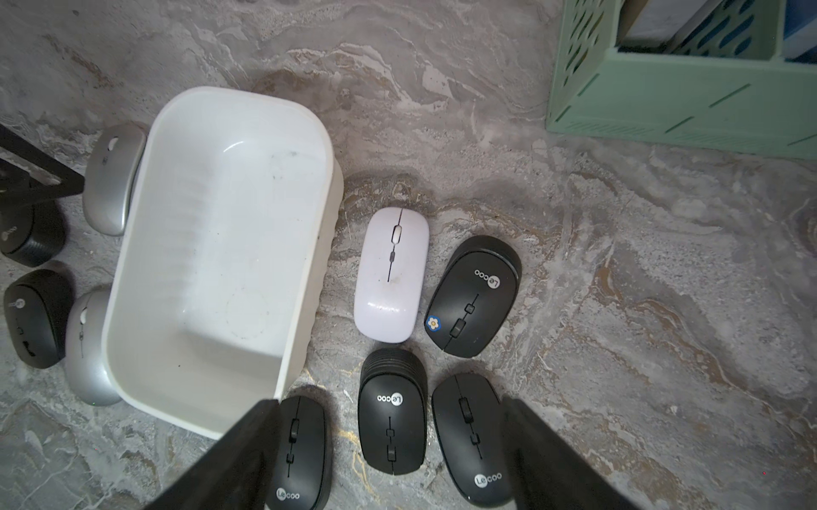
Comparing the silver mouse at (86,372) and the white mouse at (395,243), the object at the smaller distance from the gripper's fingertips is the white mouse.
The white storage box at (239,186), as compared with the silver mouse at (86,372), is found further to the right in the image.
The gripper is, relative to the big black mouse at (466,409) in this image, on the left.
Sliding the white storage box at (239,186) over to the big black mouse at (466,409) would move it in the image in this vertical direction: down.
